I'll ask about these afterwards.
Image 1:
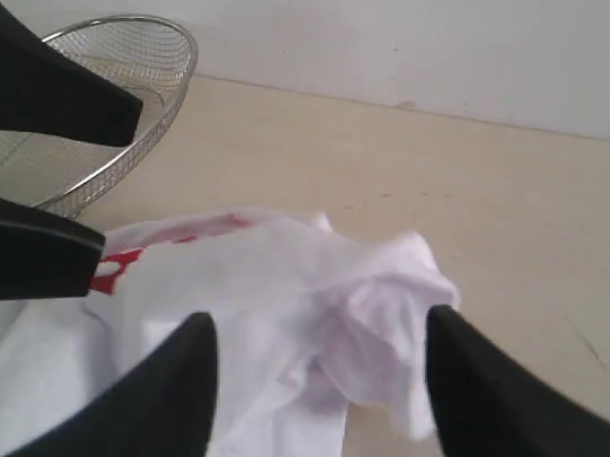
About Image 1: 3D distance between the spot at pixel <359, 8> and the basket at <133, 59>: 12 in
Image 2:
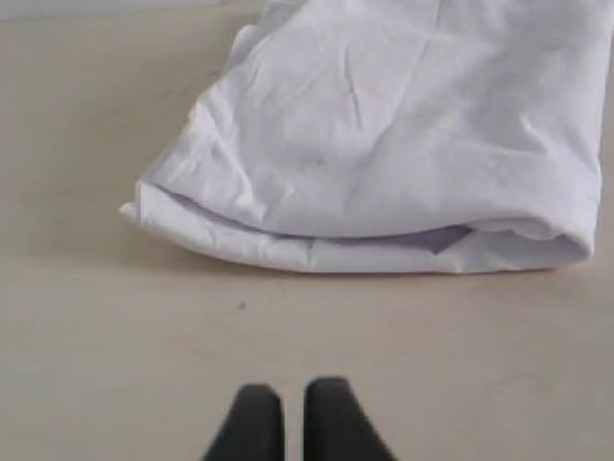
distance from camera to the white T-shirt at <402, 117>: 17 in
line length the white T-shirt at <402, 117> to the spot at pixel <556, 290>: 5 in
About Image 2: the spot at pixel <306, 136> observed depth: 17 in
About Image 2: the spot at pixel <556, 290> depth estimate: 15 in
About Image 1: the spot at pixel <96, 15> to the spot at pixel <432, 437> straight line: 23 in
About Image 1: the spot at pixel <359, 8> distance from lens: 20 in
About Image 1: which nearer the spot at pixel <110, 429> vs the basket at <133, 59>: the spot at pixel <110, 429>
